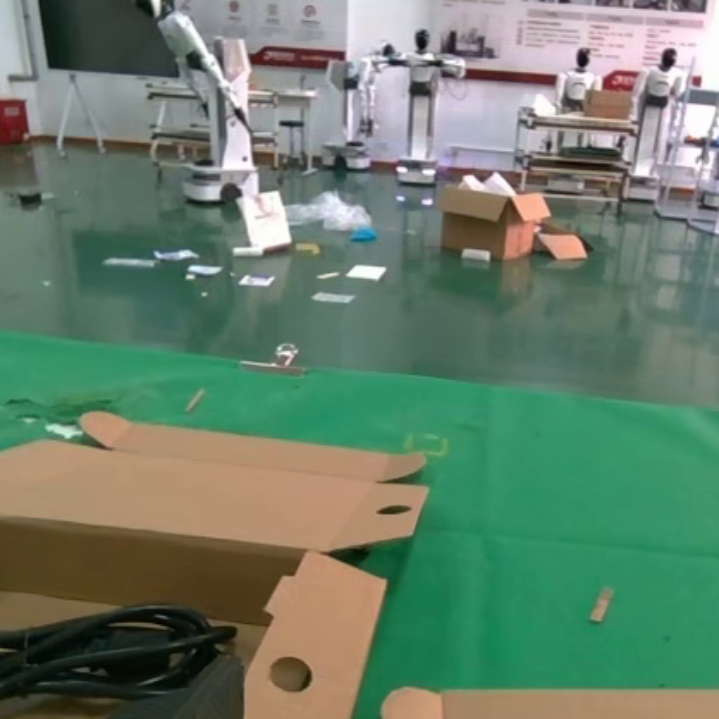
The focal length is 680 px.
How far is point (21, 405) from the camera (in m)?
0.641
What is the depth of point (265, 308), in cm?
328.1
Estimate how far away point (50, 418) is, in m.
0.621
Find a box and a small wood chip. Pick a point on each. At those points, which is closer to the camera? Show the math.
Box: pixel (487, 221), depth ~ 418.1 cm
Small wood chip: pixel (606, 594), depth ~ 46.1 cm
Depths: 46.1 < 418.1
Answer: small wood chip
